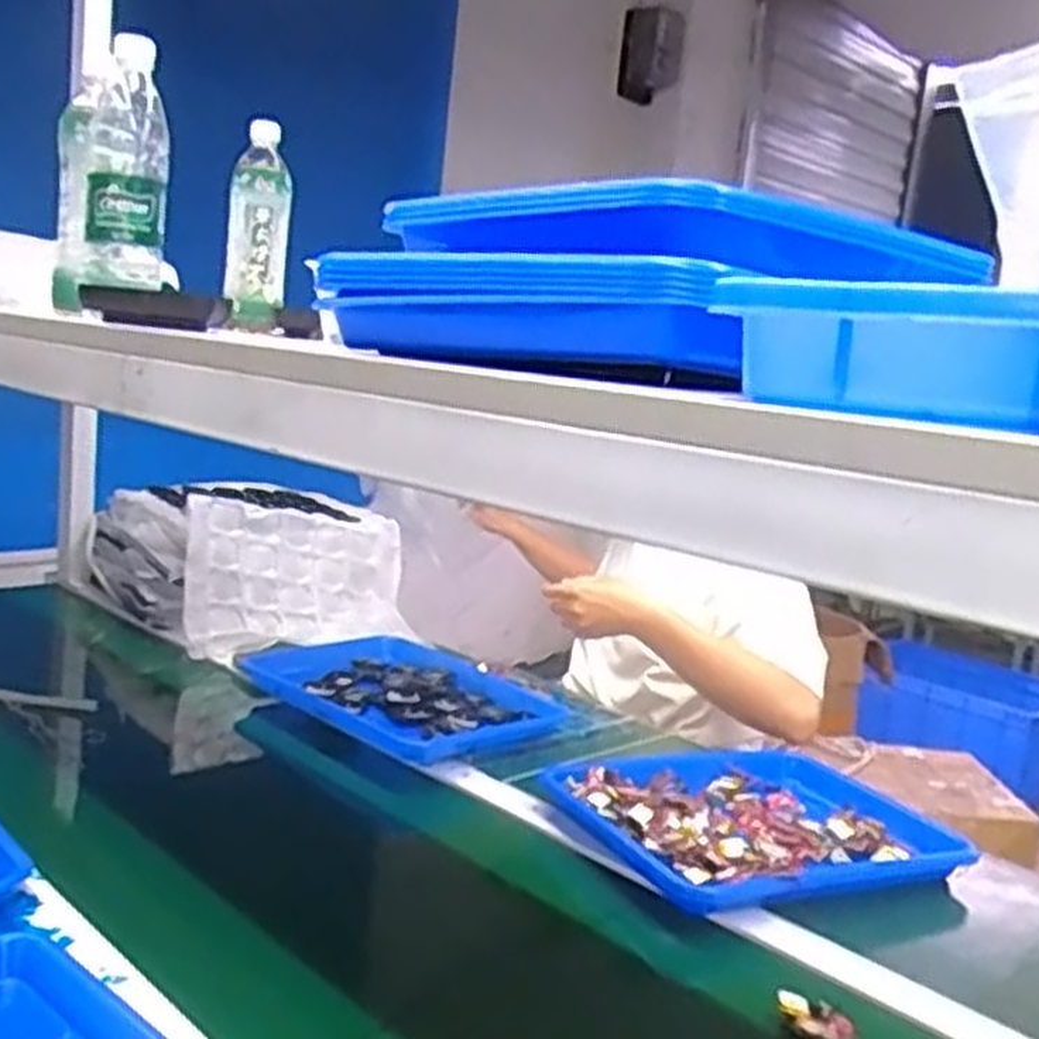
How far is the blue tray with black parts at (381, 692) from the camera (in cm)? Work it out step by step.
Edge pixels: (236, 663), (569, 715)
Physical size ≈ 39.8 cm
Apparent size = √((569 - 236)² + (715 - 663)²) = 337 px
Focal length ≈ 1070 px
Distance = focal length × physical size / apparent size = 1070 × 39.8 / 337 = 126.4 cm
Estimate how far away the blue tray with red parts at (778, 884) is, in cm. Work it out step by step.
Edge pixels: (540, 777), (978, 856)
Physical size ≈ 41.3 cm
Apparent size = √((978 - 540)² + (856 - 777)²) = 445 px
Distance = focal length × physical size / apparent size = 1070 × 41.3 / 445 = 99.3 cm
